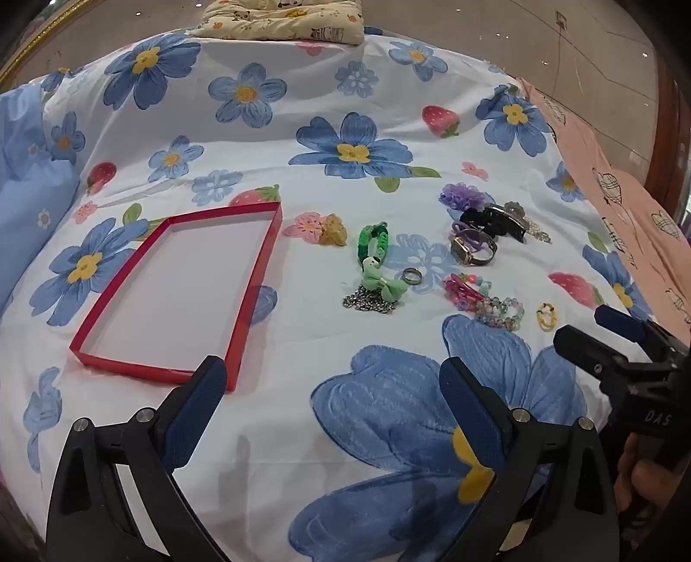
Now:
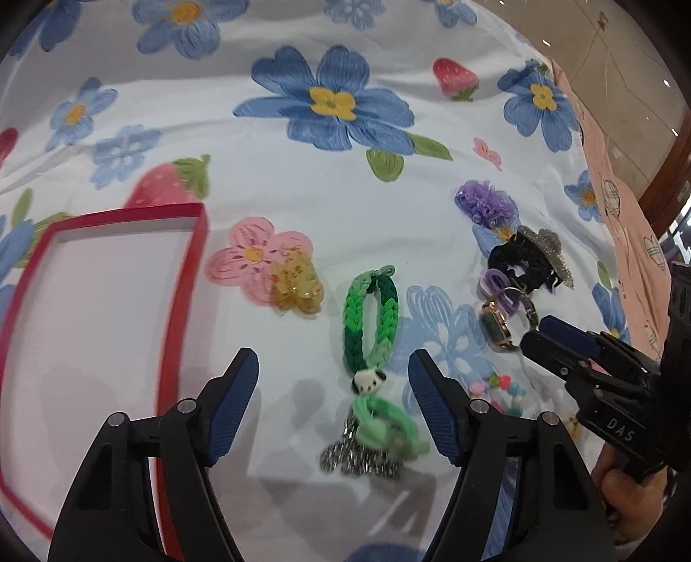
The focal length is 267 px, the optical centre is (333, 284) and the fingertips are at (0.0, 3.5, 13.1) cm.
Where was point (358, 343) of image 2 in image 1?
[365, 250]
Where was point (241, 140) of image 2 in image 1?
[297, 177]
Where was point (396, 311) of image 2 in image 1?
[386, 237]
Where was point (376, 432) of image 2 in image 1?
[372, 282]
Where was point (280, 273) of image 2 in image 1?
[324, 229]
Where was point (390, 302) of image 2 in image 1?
[382, 233]
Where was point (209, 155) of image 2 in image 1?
[278, 184]
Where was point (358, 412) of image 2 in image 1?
[364, 277]
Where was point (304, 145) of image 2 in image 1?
[336, 178]
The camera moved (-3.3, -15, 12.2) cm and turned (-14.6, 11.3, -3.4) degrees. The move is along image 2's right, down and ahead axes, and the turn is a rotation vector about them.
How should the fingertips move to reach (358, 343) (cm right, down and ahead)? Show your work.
Match in image 1: (365, 250)
Lens distortion: small
Corrected for the turn = (365, 250) rotated by (14.6, -11.3, 3.4) degrees = (316, 178)
Parallax in y = 178 − 343 = -165 px
Pixels from centre = 178 − 284 = -106 px
Depth = (focal length × move down − pixels from centre × move ahead) ÷ parallax = (267 × (-15) − (-106) × 12.2) ÷ (-165) = (-4005 − (-1293.2)) ÷ (-165) = -2711.8 ÷ (-165) = 16.4 cm
Right of the camera = (x − centre x) × depth ÷ focal length = (358 − 333) × 16.4 ÷ 267 = 1.5 cm
Down from the camera = (y − centre y) × depth ÷ focal length = (343 − 284) × 16.4 ÷ 267 = 3.6 cm
From the fingertips = (right, down, depth) − fingertips = (1.5, 3.6, 16.4) − (0.0, 3.5, 13.1) = (1.5, 0.1, 3.3) cm
Between the fingers? no
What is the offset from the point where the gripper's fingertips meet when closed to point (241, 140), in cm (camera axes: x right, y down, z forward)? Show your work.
Match in image 1: (297, 177)
Lens distortion: too large to triangulate
Depth by eye ≈ 26.0 cm
Right of the camera ≈ -10.4 cm
Down from the camera ≈ -16.4 cm
From the fingertips = (right, down, depth) − fingertips = (-10.4, -16.4, 26.0) − (0.0, 3.5, 13.1) = (-10.4, -19.9, 12.9) cm
Between the fingers? no
